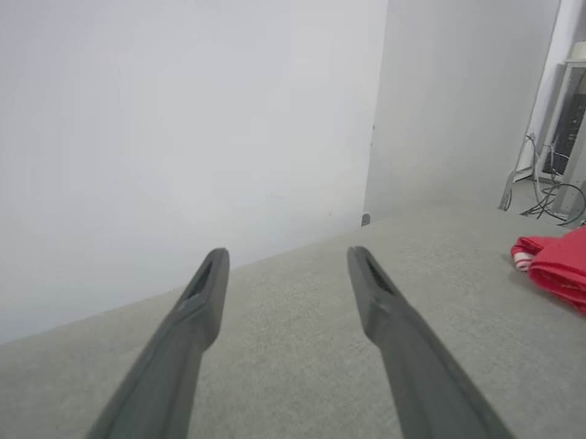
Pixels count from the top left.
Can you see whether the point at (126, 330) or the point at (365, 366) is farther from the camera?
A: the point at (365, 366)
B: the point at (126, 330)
B
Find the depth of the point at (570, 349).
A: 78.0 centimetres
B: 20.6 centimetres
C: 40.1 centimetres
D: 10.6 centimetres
B
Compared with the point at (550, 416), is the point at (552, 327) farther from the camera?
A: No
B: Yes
B
